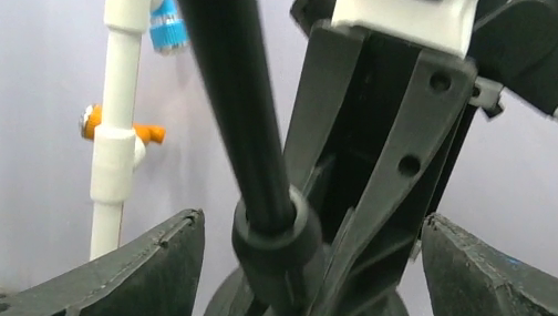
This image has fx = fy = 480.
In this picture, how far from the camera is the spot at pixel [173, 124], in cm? I'd say 60.1 centimetres.
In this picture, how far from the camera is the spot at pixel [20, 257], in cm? I'd say 74.1 centimetres.
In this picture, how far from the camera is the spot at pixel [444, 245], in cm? I'd say 12.2 centimetres.
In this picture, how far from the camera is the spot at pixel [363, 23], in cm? I'd say 19.5 centimetres.
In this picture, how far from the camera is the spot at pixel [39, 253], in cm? I'd say 72.9 centimetres.
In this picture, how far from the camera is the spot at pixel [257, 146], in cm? I'd say 8.8 centimetres.
